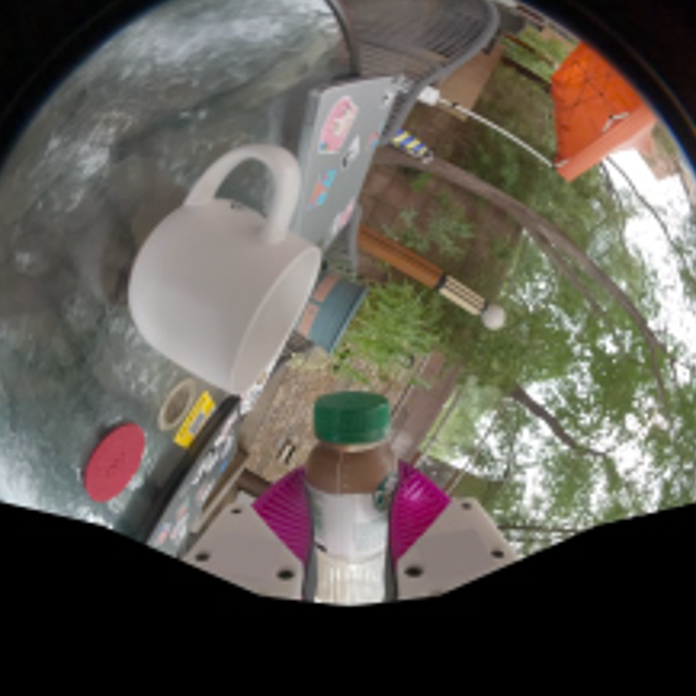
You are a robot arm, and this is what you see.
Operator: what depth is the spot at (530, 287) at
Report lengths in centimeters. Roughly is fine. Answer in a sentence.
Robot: From the lens, the spot at (530, 287) is about 279 cm away.
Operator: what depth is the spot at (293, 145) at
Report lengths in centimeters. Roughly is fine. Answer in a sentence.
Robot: From the lens, the spot at (293, 145) is about 20 cm away.
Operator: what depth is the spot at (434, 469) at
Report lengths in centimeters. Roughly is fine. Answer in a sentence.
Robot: From the lens, the spot at (434, 469) is about 350 cm away.
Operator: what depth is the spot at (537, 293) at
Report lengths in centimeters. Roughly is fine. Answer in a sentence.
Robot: From the lens, the spot at (537, 293) is about 279 cm away.
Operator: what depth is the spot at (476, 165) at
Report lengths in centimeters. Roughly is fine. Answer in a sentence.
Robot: From the lens, the spot at (476, 165) is about 260 cm away.
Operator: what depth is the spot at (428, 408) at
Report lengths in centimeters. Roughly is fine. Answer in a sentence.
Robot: From the lens, the spot at (428, 408) is about 333 cm away.
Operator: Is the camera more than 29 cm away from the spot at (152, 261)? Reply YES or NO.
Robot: NO
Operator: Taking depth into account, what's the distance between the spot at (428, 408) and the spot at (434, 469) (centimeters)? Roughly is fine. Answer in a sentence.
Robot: Measured in 3D, the distance from the spot at (428, 408) to the spot at (434, 469) is 97 cm.
